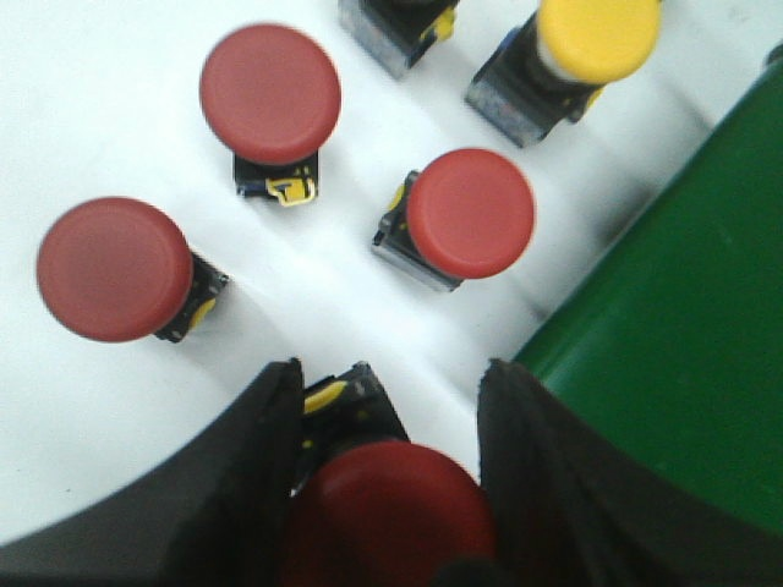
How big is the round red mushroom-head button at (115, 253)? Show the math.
Actual size ≈ 3.7 cm
Opposite edges: (115, 197), (115, 340)
Apparent size = 340 - 197 = 143 px
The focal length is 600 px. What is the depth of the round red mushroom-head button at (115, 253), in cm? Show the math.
Distance = focal length · actual size / apparent size = 600 · 3.7 / 143 = 15.5 cm
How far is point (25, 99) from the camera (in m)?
0.226
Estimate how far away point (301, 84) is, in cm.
16.7
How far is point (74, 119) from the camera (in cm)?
22.8
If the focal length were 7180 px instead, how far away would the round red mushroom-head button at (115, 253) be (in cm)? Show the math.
Distance = focal length · actual size / apparent size = 7180 · 3.7 / 143 = 185.8 cm
